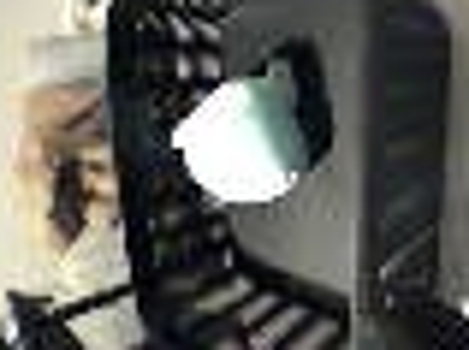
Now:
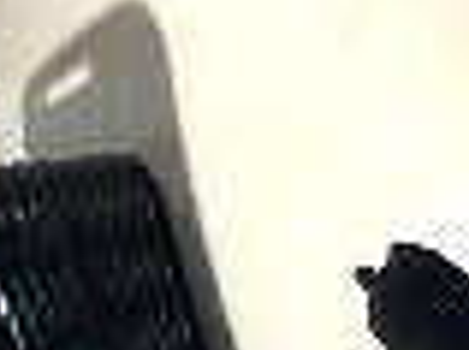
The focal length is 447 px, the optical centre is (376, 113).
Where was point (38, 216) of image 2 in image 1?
[406, 17]
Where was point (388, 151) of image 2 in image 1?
out of view
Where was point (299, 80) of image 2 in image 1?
out of view
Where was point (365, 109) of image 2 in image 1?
out of view
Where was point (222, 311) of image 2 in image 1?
out of view
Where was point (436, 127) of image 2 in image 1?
out of view
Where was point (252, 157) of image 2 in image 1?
out of view
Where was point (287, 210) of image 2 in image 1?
out of view
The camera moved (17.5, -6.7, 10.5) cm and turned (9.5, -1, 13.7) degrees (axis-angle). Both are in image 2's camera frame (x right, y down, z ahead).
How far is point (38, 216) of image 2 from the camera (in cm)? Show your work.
Match in image 1: (406, 17)
Lens distortion: too large to triangulate
Depth ≈ 17.8 cm
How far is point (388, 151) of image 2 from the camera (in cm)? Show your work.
Match in image 1: out of view, so can't triangulate
Depth ≈ 15.8 cm
